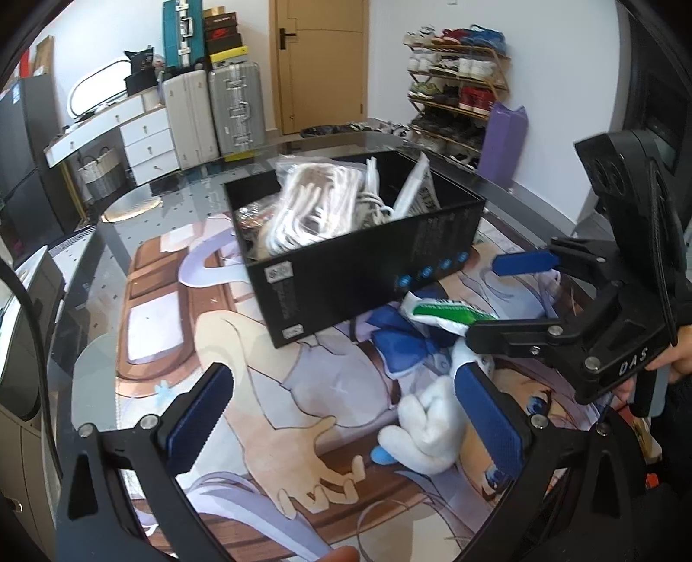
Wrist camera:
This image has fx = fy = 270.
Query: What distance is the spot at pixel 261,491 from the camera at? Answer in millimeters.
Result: 106 mm
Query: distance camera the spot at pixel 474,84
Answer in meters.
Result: 1.026 m
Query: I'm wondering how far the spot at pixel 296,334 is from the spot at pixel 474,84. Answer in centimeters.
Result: 163.6 cm
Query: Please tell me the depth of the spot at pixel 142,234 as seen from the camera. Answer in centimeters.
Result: 28.4 cm
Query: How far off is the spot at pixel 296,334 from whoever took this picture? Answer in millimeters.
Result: 169 mm
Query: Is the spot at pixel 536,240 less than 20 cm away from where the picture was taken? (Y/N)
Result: N
